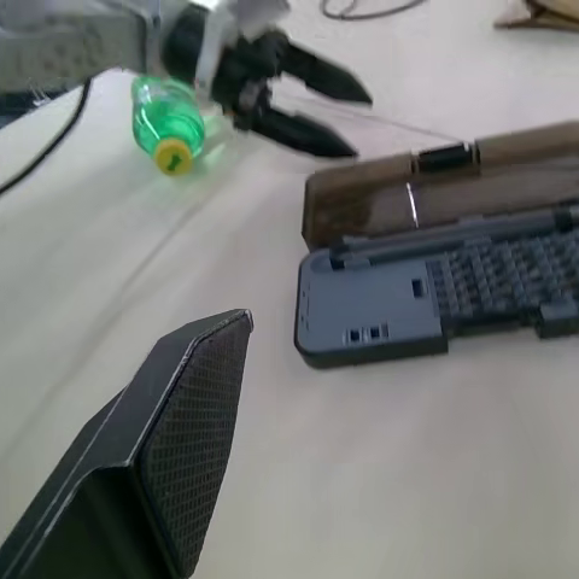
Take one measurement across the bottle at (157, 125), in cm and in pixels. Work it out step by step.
Real size ≈ 6.2 cm
Endpoints: (132, 125), (203, 125)
Apparent size = 203 - 132 = 71 px
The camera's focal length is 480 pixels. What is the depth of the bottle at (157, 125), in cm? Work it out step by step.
Distance from the camera = focal length * real size / apparent size = 480 * 6.2 / 71 = 41.9 cm
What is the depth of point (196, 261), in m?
0.35
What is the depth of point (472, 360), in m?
0.25
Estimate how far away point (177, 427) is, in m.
0.07
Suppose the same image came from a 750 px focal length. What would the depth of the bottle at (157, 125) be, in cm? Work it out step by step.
Distance from the camera = focal length * real size / apparent size = 750 * 6.2 / 71 = 65.5 cm
